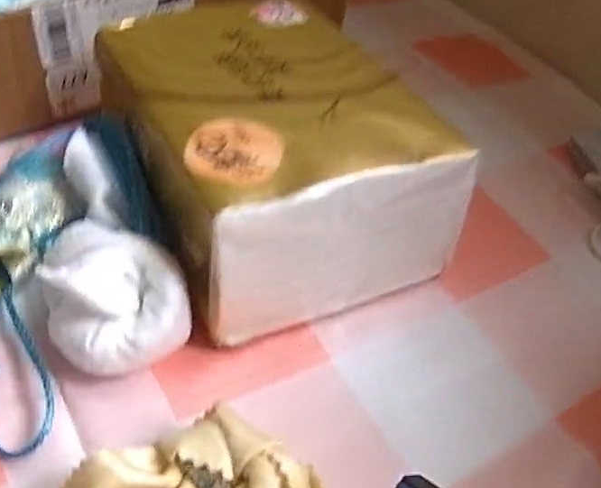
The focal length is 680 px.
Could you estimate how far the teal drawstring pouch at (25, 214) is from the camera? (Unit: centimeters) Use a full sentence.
Seen from the camera, the teal drawstring pouch at (25, 214) lies at a depth of 22.9 centimeters.
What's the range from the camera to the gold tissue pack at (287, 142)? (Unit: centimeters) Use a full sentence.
The camera is separated from the gold tissue pack at (287, 142) by 20.7 centimeters.
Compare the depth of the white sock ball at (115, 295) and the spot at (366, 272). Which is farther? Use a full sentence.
Seen from the camera, of the white sock ball at (115, 295) and the spot at (366, 272) the further one is the spot at (366, 272).
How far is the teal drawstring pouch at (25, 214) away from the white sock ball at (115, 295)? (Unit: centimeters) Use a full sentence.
As the crow flies, the teal drawstring pouch at (25, 214) to the white sock ball at (115, 295) is 6.3 centimeters.
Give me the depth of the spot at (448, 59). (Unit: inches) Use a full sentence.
In camera coordinates, the spot at (448, 59) has a depth of 15.2 inches.
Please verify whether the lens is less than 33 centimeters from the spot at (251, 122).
Yep
